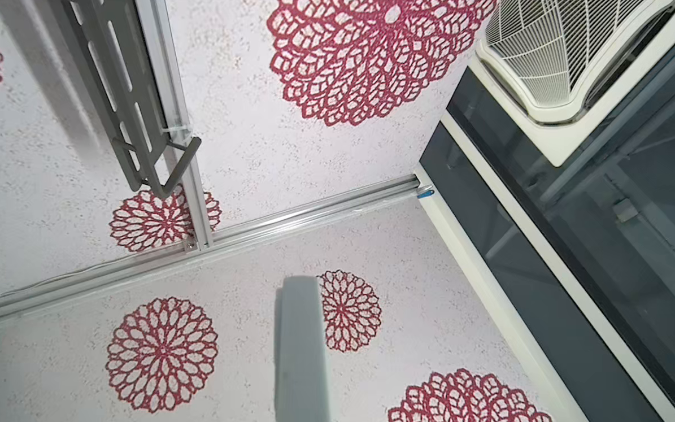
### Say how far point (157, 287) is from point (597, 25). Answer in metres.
1.824

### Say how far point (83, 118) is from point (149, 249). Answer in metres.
0.323

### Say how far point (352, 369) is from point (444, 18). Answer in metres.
0.584

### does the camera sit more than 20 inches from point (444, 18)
Yes.

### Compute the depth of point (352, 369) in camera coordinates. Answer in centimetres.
71.9

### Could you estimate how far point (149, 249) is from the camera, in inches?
29.5

